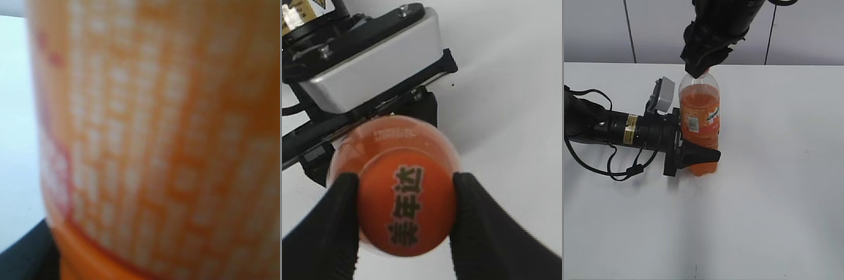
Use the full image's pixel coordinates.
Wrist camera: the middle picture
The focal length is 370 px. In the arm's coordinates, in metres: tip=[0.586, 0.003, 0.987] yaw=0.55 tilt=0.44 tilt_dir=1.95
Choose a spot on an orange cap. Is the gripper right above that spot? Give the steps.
Orange cap: pixel (407, 200)
Spot straight below the gripper: (407, 204)
Error right in the image ≈ -0.001 m
Error up in the image ≈ 0.004 m
Image right, in the arm's axes = (cos(yaw), sin(yaw)) = (cos(0.55), sin(0.55)) = (0.853, 0.523)
Image up, in the arm's axes = (-sin(yaw), cos(yaw)) = (-0.523, 0.853)
Move = error right × image right + error up × image up = -0.001 × (0.853, 0.523) + 0.004 × (-0.523, 0.853) = (-0.003, 0.003) m
Goal = tip + move = (0.586, 0.003) + (-0.003, 0.003) = (0.583, 0.006) m
Length of the move = √((-0.003)² + 0.003²) = 0.004 m
Lined up (within 0.02 m)? 0.004 < 0.02, so yes
